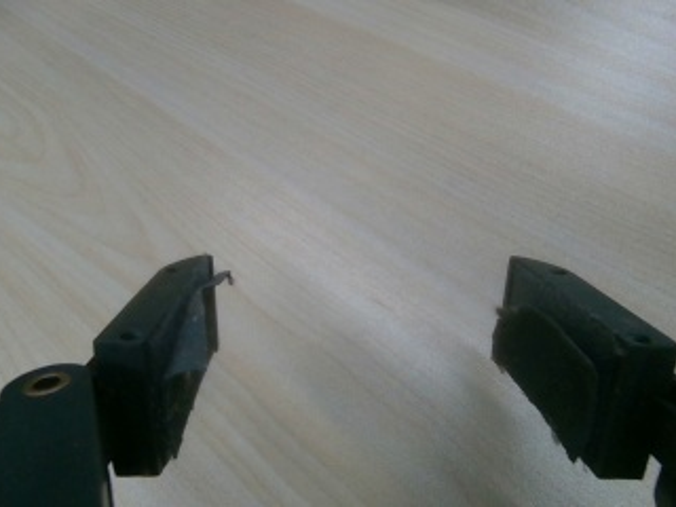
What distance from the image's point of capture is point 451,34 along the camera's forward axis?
186mm

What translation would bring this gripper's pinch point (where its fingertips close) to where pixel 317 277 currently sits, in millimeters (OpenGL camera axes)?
(-10, 1, -33)

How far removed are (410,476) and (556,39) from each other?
0.166 m

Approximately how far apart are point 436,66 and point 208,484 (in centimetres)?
16.4

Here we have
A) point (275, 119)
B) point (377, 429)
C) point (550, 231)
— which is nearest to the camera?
point (377, 429)

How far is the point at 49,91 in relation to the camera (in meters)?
0.198

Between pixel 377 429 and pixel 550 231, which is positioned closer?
pixel 377 429

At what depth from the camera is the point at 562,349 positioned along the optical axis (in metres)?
0.081

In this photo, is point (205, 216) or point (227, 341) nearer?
point (227, 341)

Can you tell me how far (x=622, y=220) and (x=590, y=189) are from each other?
1.4cm

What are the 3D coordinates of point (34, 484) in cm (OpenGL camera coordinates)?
(-3.2, -2.5, -4.7)

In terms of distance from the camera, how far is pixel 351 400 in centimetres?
12.7

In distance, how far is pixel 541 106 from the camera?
0.166 metres

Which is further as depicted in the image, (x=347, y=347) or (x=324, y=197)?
(x=324, y=197)

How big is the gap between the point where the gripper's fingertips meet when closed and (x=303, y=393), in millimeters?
38

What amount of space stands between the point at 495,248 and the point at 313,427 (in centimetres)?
7.7

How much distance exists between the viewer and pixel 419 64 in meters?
0.181

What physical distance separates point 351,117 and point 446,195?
0.048 meters

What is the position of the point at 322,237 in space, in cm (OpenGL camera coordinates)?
(-0.5, 0.5, -15.2)

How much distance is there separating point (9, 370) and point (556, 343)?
0.156m

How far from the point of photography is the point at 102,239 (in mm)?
160

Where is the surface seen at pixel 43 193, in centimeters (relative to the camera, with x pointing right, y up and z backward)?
(-11.5, 2.4, -17.2)

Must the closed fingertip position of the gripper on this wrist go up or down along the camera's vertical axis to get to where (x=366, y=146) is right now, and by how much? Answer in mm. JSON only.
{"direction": "up", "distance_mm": 47}

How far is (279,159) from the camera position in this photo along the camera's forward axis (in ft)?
0.549

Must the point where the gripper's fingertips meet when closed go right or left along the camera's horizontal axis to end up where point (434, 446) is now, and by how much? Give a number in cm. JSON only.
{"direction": "right", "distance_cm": 2.2}

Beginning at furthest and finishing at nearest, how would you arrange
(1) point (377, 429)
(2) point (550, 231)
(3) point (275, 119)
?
(3) point (275, 119) > (2) point (550, 231) > (1) point (377, 429)

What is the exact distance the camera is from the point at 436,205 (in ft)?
0.501
